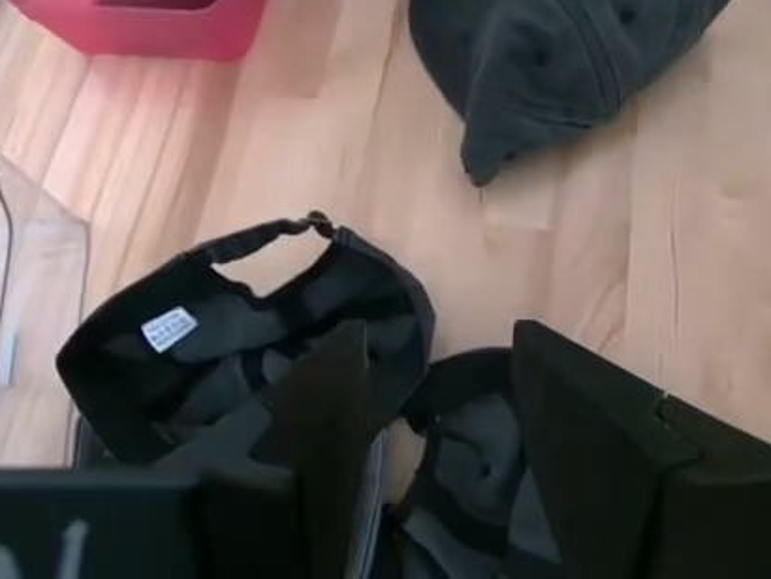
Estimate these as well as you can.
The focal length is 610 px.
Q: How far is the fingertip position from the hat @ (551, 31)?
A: Estimated at 31.1 cm.
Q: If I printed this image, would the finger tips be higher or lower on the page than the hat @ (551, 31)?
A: In the image, the finger tips appear lower than the hat @ (551, 31).
